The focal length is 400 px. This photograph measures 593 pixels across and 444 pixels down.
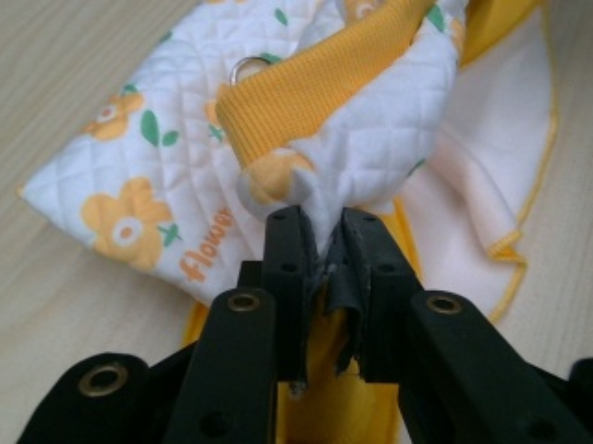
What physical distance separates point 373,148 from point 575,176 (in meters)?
0.116

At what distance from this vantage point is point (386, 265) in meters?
0.078

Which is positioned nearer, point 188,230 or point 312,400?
point 312,400

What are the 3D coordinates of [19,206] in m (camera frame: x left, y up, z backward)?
(0.117, 0.007, -0.166)

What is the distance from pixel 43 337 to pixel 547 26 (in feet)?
0.910

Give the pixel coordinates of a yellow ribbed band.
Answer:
(330, 87)

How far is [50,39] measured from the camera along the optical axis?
213 millimetres

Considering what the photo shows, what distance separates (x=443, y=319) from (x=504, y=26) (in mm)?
191

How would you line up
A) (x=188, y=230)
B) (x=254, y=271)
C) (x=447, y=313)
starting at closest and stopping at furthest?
(x=447, y=313), (x=254, y=271), (x=188, y=230)

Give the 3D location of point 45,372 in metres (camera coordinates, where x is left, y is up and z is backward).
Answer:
(0.087, -0.052, -0.135)

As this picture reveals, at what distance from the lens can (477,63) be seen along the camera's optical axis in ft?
0.662

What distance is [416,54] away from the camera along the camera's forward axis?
0.398 feet

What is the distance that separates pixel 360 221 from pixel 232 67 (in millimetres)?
102

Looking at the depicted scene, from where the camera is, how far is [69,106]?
0.627 ft

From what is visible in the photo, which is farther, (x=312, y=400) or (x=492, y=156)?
(x=492, y=156)

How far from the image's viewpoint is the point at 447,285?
0.486 ft

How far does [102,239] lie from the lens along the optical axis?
0.128 meters

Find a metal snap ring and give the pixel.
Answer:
(251,65)

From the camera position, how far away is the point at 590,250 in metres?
0.155
